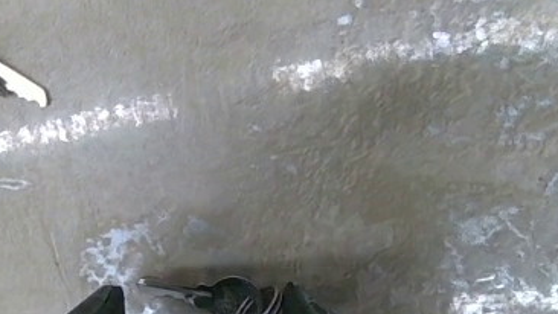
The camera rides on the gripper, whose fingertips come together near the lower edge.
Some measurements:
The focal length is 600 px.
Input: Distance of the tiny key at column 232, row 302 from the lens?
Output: Around 156 mm
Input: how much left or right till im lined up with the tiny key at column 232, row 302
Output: 8 mm to the right
